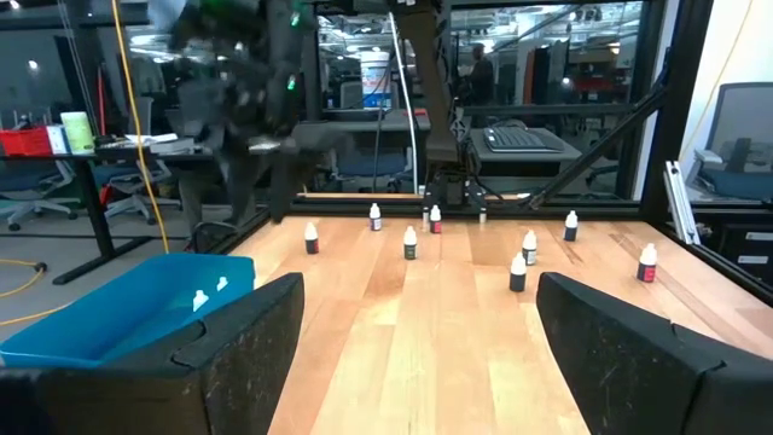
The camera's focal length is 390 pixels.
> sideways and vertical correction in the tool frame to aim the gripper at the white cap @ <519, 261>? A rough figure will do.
6 in right; 6 in down
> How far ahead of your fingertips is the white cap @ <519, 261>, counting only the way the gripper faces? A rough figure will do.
14 in
